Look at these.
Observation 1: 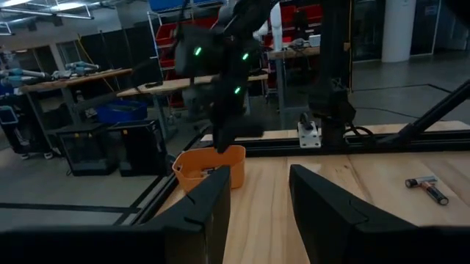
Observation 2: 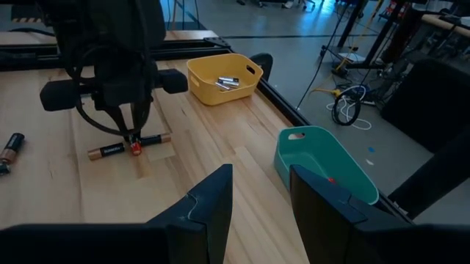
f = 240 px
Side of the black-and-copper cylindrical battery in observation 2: left.
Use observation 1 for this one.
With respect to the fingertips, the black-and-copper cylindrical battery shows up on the right side of the frame.
